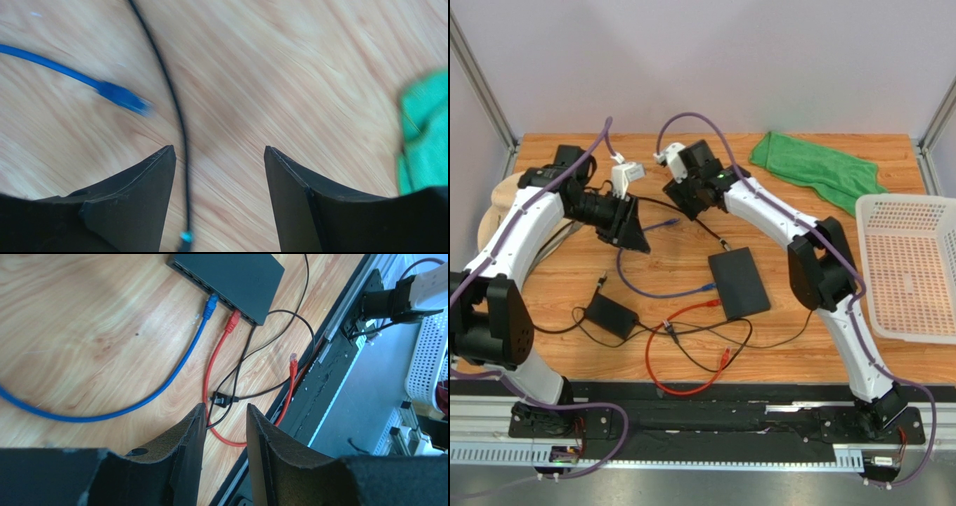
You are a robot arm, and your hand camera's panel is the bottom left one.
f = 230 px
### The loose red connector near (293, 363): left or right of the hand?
right

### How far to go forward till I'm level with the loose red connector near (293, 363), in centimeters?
~18.5 centimeters

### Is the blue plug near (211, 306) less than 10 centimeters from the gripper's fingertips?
no

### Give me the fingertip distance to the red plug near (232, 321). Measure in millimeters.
~206 millimeters

